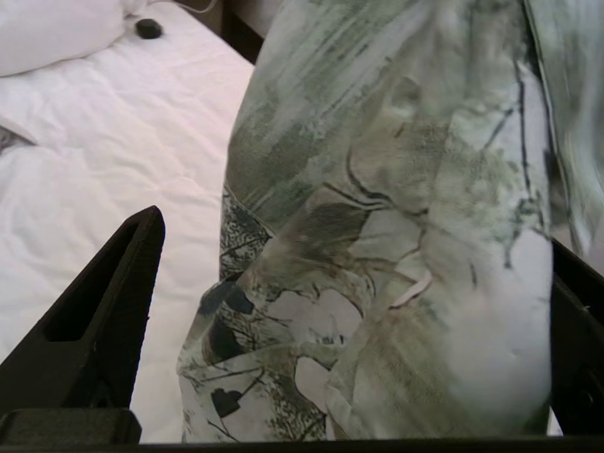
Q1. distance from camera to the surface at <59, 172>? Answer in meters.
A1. 0.606 m.

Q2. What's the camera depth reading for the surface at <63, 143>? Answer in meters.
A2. 0.651 m.

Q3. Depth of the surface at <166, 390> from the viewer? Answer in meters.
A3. 0.409 m.

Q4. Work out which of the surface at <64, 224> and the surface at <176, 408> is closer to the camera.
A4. The surface at <176, 408>.

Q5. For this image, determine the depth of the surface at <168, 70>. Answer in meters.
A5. 0.863 m.

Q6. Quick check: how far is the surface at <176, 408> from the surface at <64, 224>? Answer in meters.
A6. 0.305 m.

